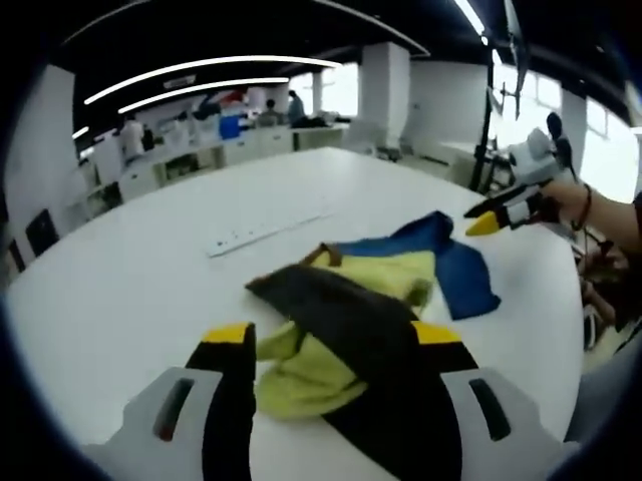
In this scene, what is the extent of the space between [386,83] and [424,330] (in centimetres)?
448.3

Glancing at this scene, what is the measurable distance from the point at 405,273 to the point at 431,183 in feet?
1.695

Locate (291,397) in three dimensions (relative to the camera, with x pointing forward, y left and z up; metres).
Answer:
(0.124, 0.028, -0.122)

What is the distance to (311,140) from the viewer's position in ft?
10.250

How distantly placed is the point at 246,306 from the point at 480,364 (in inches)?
11.02

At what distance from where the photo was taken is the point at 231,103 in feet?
15.211

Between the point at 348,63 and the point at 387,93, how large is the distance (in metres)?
1.751

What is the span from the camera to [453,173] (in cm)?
174.4

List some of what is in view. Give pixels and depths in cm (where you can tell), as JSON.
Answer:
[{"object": "flat pale template strip", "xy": [266, 231], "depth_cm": 37.0}, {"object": "stand", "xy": [486, 124], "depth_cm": 60.2}, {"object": "crumpled garment", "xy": [345, 300]}, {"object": "white table", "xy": [140, 262]}]

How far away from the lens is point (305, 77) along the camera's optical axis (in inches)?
195.30

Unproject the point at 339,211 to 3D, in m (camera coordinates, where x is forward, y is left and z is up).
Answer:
(0.437, -0.021, 0.048)

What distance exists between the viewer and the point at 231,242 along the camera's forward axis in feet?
1.130

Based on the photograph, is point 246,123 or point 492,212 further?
point 246,123

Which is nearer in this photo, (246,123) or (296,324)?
(296,324)

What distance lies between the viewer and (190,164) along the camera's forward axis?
3.590m

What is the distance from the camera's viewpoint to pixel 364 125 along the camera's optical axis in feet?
7.589

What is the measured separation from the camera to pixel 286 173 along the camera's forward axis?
26.36 inches
